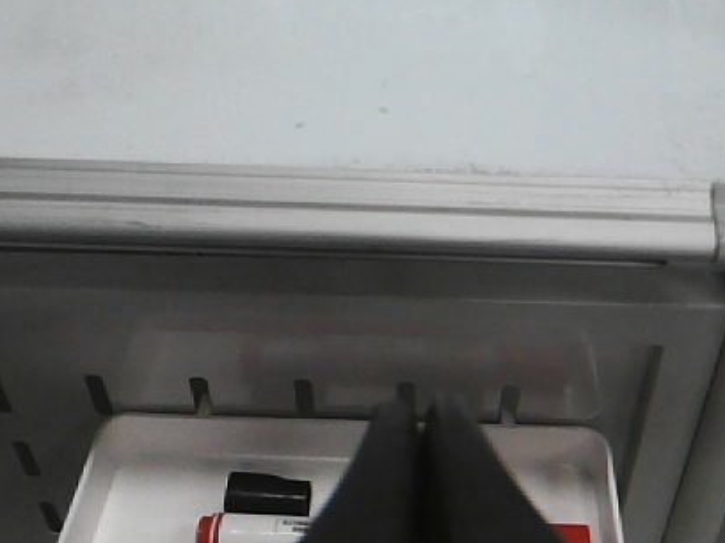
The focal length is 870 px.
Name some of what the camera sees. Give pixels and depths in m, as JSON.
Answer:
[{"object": "red-capped marker", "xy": [253, 536], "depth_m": 0.334}, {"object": "black cap", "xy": [267, 494], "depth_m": 0.346}, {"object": "white tray", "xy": [102, 533], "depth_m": 0.353}]

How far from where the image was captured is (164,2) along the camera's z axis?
0.242m

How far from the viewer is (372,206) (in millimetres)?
227

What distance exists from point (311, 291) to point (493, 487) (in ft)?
0.693

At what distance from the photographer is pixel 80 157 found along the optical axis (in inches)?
9.33

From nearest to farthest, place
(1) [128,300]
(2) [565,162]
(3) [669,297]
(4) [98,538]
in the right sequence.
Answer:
(2) [565,162], (3) [669,297], (1) [128,300], (4) [98,538]

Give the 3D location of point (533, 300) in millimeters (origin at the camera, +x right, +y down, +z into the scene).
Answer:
(58, 10, 290)

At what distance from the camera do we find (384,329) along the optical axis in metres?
0.317

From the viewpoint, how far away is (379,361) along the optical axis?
337 millimetres

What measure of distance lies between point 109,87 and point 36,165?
2.8cm

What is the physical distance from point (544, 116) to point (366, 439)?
14.8 centimetres

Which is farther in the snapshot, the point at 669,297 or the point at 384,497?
the point at 669,297

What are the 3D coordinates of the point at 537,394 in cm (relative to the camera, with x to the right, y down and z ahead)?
(7.0, 4.9, 34.5)

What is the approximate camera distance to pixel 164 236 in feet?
0.764

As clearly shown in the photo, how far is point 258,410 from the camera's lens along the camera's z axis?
37.1cm

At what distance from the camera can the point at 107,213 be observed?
23.3cm

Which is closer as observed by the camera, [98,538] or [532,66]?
[532,66]

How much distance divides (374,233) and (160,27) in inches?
3.25
